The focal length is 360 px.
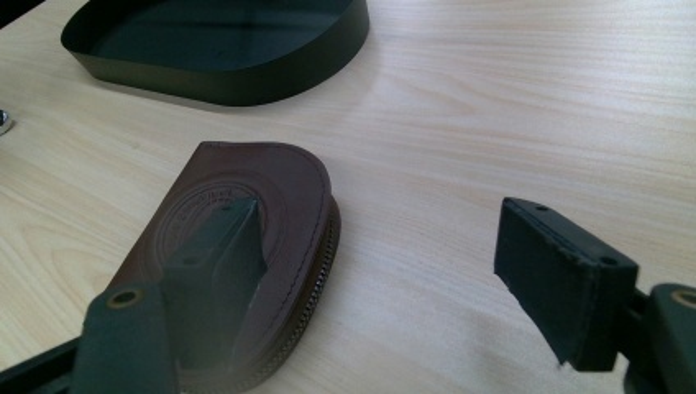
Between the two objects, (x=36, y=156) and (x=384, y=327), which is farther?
(x=36, y=156)

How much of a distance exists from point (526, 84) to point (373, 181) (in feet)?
0.339

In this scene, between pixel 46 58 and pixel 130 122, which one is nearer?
pixel 130 122

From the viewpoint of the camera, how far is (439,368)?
12.9 cm

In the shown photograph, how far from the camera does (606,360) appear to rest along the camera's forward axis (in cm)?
7.0

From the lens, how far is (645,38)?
0.197m

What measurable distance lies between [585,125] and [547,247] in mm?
131

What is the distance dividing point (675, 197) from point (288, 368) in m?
0.171

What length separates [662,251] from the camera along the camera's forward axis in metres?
0.134

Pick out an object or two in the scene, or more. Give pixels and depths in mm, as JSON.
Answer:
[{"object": "brown leather zip pouch", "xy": [238, 247], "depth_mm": 83}]

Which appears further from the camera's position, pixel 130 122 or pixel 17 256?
pixel 130 122

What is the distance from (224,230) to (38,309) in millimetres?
173

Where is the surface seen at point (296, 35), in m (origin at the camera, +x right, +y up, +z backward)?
(-0.039, 0.127, -0.277)

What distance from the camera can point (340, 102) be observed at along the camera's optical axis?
22.3 cm

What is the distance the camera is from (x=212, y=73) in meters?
0.222

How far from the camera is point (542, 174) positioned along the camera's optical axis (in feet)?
0.537

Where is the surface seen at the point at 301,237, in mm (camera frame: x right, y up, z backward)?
(-18, -16, -143)

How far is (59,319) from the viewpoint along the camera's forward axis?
0.176 metres
